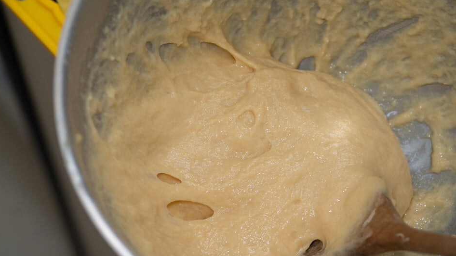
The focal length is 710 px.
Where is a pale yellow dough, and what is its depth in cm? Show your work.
Location: (249, 175)
Opposite edges: (100, 148), (407, 203)
Size in pixels = sqrt((407 - 100)^2 + (203 - 148)^2) = 312 px
Physical size: about 17.0 cm
Depth = focal length * physical size / size in pixels = 710 * 17.0 / 312 = 38.7 cm
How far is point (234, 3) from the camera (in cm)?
40.6
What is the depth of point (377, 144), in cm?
40.6
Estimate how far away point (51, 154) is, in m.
0.488
